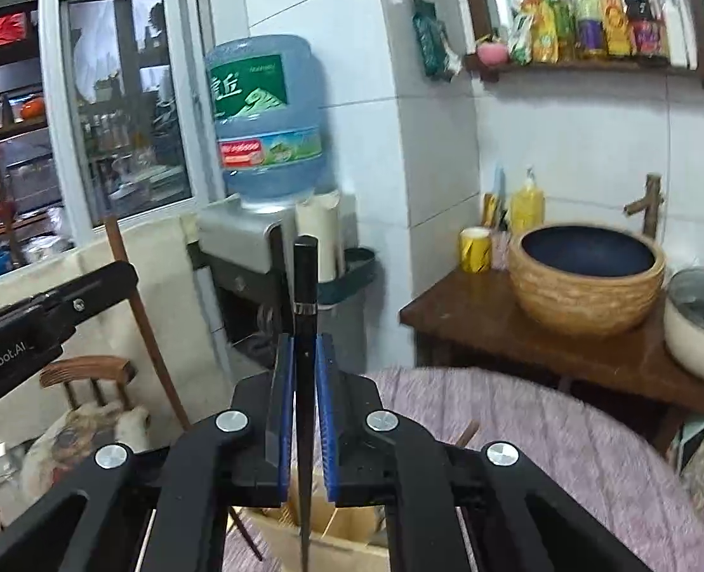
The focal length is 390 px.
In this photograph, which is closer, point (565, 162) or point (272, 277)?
point (272, 277)

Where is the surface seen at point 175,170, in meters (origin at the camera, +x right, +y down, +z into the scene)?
(-0.490, -0.319, 0.979)

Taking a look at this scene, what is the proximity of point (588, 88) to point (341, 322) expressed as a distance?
910mm

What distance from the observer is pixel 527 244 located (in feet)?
2.815

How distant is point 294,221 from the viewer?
81.5 cm

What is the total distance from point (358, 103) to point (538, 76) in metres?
0.517

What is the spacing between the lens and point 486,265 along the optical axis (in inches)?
41.24

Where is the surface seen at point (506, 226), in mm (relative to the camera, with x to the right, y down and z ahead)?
(428, -155, 1013)

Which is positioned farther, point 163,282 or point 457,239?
point 457,239

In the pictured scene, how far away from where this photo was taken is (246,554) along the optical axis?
1.243 feet

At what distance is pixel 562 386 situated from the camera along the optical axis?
2.205 ft

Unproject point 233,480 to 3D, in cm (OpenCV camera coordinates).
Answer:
(-2.2, 3.9, 6.8)

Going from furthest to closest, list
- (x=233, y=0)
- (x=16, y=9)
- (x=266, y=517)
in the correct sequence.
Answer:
(x=233, y=0), (x=16, y=9), (x=266, y=517)

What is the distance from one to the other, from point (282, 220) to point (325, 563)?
2.144 ft

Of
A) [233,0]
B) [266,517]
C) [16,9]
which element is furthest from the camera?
[233,0]

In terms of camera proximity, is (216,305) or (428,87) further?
(216,305)

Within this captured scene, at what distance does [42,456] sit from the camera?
59.0 cm

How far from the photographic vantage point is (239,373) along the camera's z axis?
1135mm

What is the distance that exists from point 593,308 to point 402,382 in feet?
1.243

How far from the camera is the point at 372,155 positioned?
867mm

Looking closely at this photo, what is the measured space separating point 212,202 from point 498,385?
2.890 feet

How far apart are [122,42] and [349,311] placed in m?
0.980

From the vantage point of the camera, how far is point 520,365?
732mm
